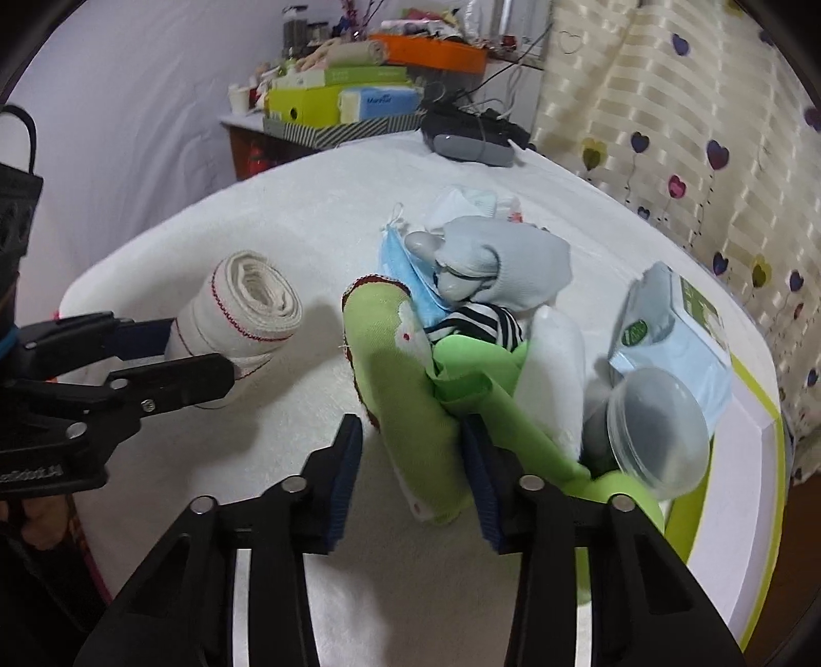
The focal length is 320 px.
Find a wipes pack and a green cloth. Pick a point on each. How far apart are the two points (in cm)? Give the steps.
Wipes pack: pixel (671, 330), depth ≈ 14.1 cm
Green cloth: pixel (389, 348), depth ≈ 12.0 cm
Gap in the image plane ≈ 16.5 cm
Depth gap = 14.1 − 12.0 = 2.1 cm
Distance = √(gap in the image plane² + depth gap²) = √(16.5² + 2.1²) = 16.6 cm
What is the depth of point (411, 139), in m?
0.450
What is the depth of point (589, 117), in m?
0.432
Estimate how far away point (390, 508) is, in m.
0.136
